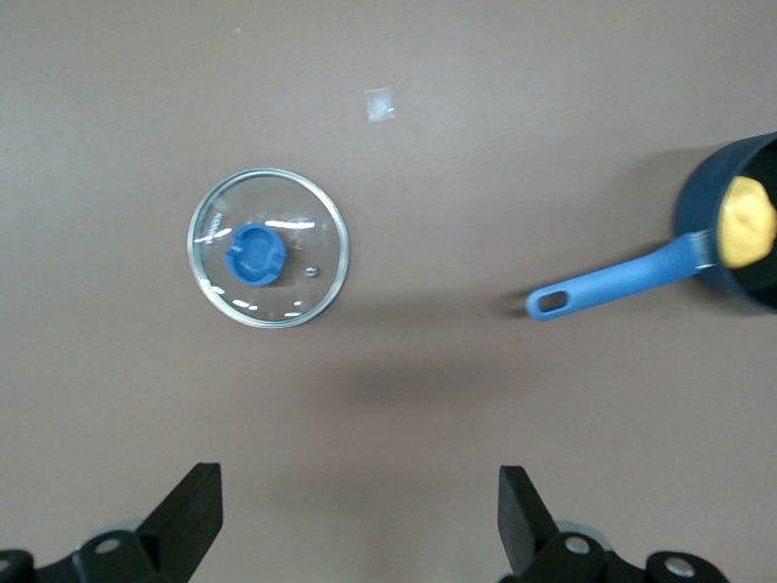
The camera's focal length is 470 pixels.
- pre-approach TCP alignment for the lid: 11cm to the left, 10cm up
- the handle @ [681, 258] side relative to gripper (left/right): right
- forward distance from the gripper tips along the approach axis to the handle: 26cm
- depth reading for the lid: 46cm
